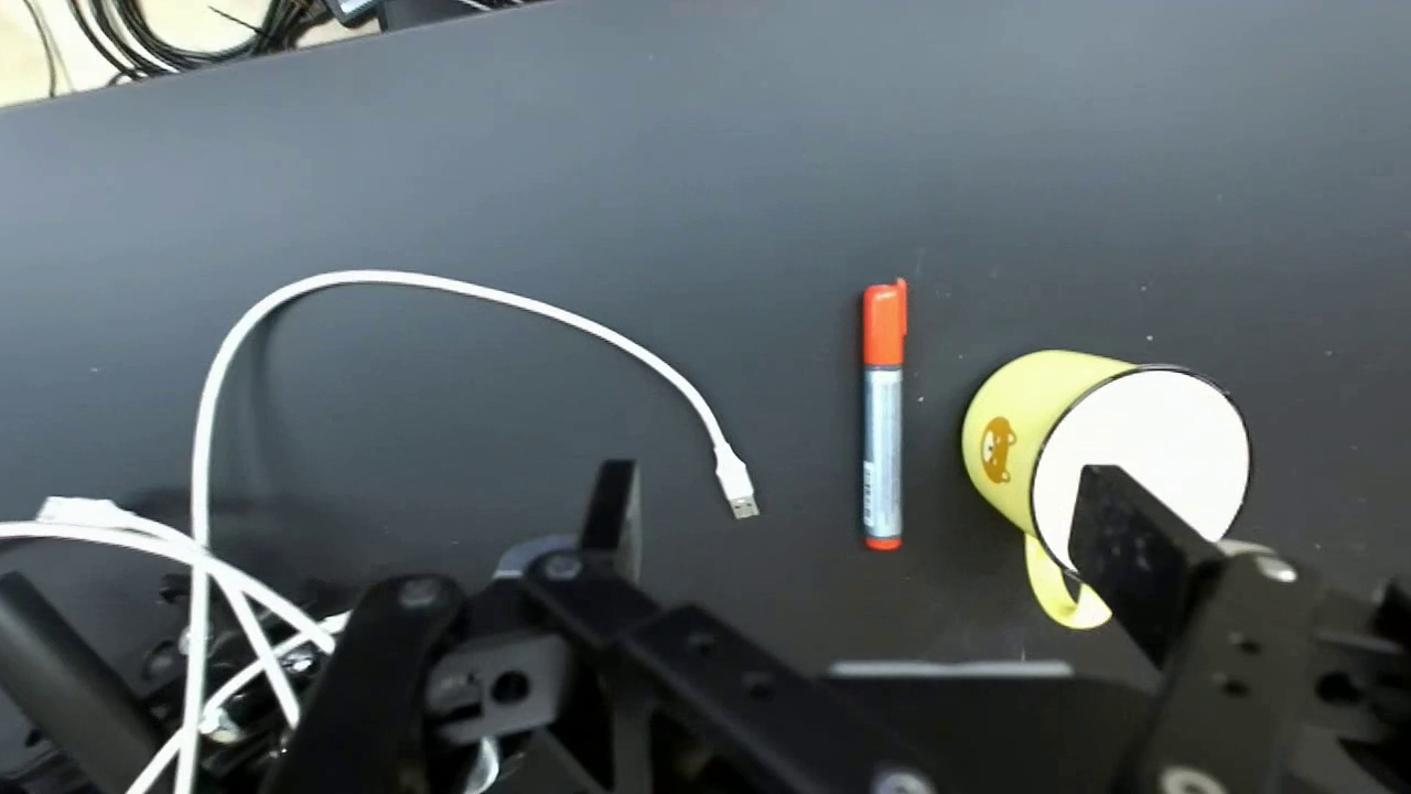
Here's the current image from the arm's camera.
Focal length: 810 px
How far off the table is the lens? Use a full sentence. The lens's height over the table is 37.9 centimetres.
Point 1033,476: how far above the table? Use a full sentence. Point 1033,476 is 8.4 centimetres above the table.
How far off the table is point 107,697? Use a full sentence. Point 107,697 is 6.5 centimetres above the table.
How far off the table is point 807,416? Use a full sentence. Relative to the table, the height of point 807,416 is 0.0 centimetres.
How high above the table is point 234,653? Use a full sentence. Relative to the table, the height of point 234,653 is 5.5 centimetres.
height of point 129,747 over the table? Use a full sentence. Measured up from the table, point 129,747 is at 6.9 centimetres.
